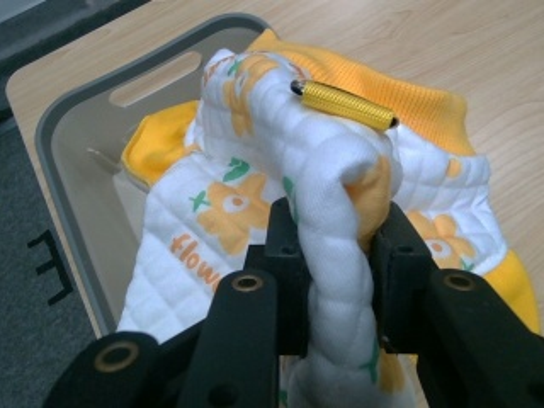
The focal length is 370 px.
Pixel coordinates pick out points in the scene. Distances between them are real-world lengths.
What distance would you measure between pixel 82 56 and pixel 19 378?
0.860m

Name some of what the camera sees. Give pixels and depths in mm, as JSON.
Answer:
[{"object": "grey bin", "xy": [77, 145], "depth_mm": 309}, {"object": "gold ridged pin", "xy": [342, 104], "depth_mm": 83}]

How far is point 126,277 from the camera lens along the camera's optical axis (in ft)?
0.915

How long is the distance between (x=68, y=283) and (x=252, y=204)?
1.012 m

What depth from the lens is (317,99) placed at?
3.28 inches

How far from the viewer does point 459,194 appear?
0.122m

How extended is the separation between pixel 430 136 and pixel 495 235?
0.136ft

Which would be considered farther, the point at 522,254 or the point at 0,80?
the point at 0,80

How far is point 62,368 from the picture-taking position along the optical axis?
90.5cm

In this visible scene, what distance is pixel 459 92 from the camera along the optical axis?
0.339 m

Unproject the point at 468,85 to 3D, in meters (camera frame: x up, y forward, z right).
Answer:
(0.113, 0.340, 0.187)

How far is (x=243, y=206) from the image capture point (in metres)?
0.119

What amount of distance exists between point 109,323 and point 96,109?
173 millimetres

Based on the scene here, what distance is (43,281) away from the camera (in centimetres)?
98.1

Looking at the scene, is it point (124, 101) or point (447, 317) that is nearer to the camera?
point (447, 317)

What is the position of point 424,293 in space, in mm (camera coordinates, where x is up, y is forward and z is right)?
(-19, 76, 32)

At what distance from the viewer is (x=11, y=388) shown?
909 millimetres

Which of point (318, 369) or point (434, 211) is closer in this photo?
point (318, 369)
